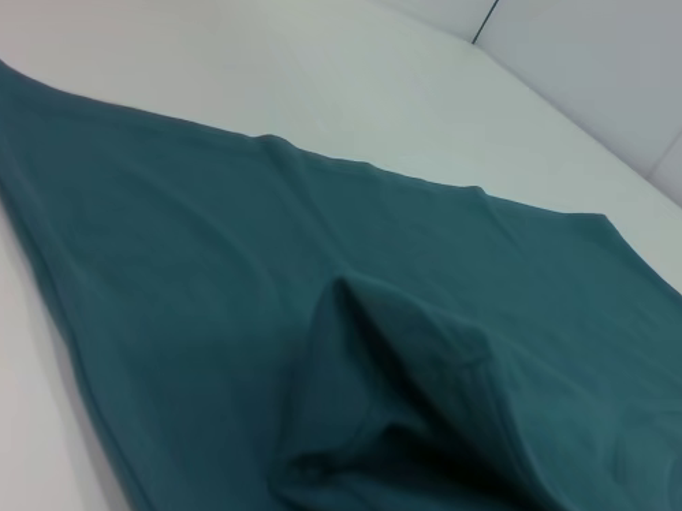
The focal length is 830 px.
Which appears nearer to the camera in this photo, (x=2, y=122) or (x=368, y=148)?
(x=2, y=122)

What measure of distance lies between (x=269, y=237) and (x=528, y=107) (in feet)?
2.520

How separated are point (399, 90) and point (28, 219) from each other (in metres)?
0.553

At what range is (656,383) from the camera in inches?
19.28

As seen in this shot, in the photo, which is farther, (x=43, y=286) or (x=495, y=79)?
(x=495, y=79)

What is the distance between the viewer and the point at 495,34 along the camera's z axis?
1316mm

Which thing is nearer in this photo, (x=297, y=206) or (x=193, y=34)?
(x=297, y=206)

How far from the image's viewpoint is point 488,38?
132.5cm

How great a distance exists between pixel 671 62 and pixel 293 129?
691 mm

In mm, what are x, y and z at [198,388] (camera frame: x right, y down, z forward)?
(-50, 47, 294)

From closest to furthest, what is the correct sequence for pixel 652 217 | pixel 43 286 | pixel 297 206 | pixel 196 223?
pixel 43 286 < pixel 196 223 < pixel 297 206 < pixel 652 217

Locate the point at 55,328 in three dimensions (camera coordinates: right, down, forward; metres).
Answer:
(-0.097, 0.025, 0.283)

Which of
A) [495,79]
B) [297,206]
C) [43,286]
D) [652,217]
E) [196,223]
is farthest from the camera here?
[495,79]

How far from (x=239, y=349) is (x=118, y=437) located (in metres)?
0.076

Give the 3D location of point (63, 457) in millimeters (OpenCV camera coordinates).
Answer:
(-79, 58, 237)

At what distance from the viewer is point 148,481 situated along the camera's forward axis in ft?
0.805

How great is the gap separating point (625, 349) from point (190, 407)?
319 millimetres

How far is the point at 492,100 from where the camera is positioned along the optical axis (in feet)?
3.382

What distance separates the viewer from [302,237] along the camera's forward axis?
0.429 m

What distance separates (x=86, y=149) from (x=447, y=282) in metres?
0.206

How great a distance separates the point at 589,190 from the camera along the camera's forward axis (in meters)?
0.860

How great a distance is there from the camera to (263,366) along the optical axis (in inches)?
12.53

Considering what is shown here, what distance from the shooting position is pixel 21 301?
28.6 centimetres
